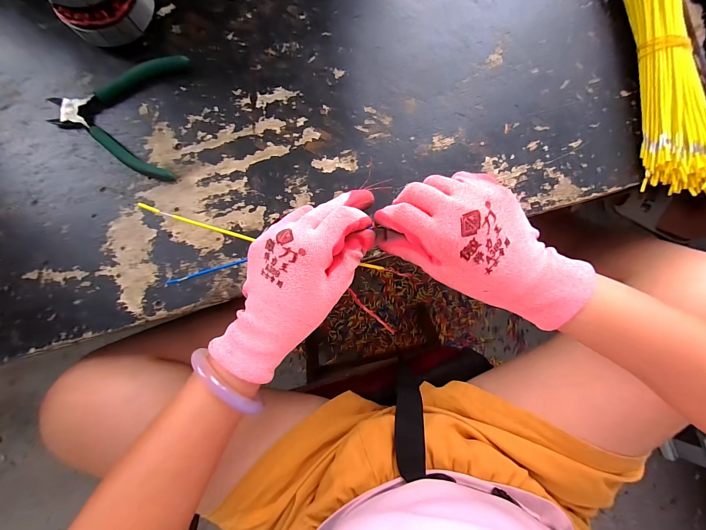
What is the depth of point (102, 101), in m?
0.310
